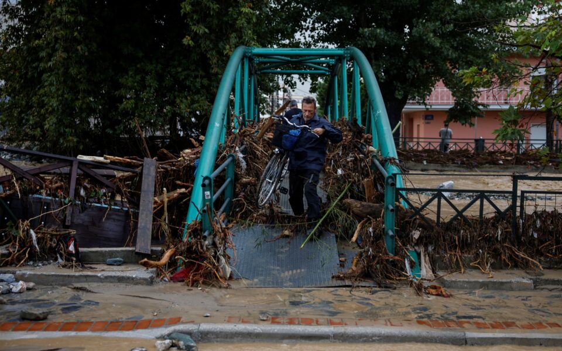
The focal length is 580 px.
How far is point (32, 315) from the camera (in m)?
4.984
